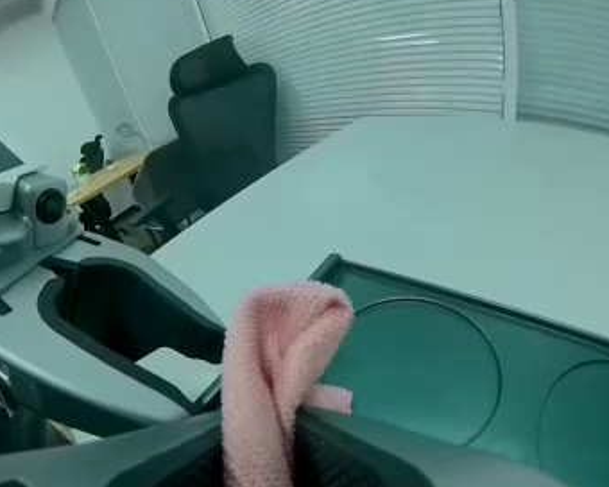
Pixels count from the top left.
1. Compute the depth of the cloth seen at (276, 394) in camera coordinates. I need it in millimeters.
85 millimeters
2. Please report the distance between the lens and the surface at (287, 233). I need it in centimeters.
35.5 centimeters
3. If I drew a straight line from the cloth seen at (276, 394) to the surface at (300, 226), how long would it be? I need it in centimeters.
29.0 centimeters
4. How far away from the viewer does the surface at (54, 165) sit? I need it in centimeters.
199.0 centimeters
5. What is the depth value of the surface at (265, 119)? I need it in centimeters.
98.1 centimeters
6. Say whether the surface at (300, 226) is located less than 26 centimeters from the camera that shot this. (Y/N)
N
